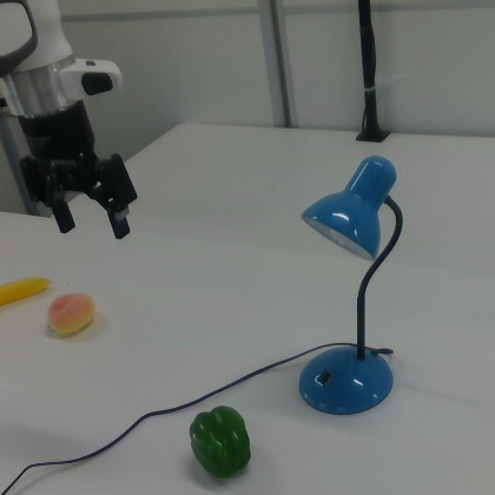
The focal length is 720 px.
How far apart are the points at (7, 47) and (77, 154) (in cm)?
16.1
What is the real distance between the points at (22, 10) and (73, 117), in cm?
13.2
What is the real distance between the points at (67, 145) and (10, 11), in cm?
16.2
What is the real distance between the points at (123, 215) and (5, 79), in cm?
19.9
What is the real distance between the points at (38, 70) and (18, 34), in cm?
6.1
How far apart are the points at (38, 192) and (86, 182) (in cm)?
9.2
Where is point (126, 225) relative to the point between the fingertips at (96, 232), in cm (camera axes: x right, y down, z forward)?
4.6, -0.7, -3.0
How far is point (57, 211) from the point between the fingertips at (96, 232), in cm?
5.5
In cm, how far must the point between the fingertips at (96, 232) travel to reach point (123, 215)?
6.1
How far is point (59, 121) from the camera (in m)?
0.798
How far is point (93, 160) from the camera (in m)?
0.840
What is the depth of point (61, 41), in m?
0.778
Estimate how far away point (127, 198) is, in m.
0.846
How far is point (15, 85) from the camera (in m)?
0.767
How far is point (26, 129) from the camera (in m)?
0.807
